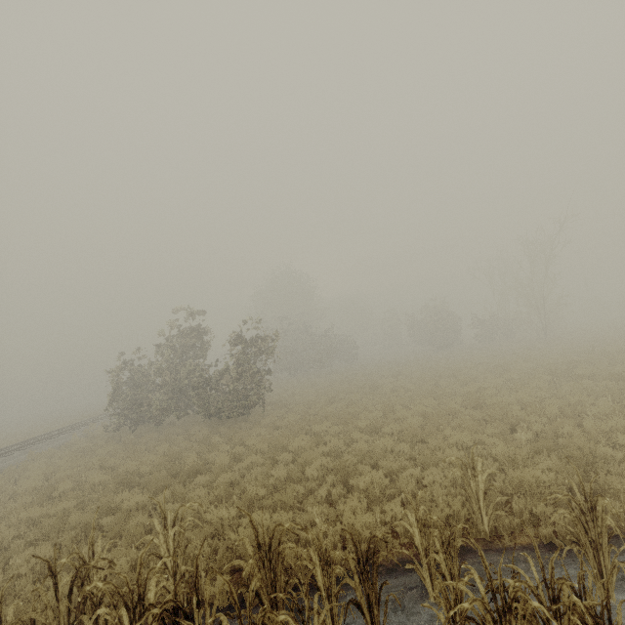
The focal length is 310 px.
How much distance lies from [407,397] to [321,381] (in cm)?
1399

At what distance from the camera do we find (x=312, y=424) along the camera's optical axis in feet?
42.4

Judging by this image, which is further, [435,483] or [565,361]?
[565,361]

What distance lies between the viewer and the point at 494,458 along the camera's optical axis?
7.74 meters

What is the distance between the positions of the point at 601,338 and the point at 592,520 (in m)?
27.8

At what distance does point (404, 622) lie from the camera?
13.5 feet

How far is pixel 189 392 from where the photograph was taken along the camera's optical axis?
1820cm

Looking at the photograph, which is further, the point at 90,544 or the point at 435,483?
the point at 435,483

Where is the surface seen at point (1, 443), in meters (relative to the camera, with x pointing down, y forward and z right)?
(9.88, 23.50, -23.39)

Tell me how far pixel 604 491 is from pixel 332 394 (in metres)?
14.7

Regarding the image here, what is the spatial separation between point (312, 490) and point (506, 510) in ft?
13.9

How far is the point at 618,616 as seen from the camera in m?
2.67

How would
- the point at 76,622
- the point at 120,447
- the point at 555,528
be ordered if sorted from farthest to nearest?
the point at 120,447
the point at 555,528
the point at 76,622

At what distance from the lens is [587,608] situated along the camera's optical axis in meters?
2.67

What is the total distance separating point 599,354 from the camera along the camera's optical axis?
674 inches

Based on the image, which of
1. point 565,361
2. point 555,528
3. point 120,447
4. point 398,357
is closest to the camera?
point 555,528

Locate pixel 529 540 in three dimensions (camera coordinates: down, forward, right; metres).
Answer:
(3.69, 5.06, 3.52)

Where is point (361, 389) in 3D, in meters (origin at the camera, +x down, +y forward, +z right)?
(4.82, 19.66, 3.10)

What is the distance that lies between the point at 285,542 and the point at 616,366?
16414 mm

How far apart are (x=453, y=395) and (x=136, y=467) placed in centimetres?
1327

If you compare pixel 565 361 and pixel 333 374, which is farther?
pixel 333 374
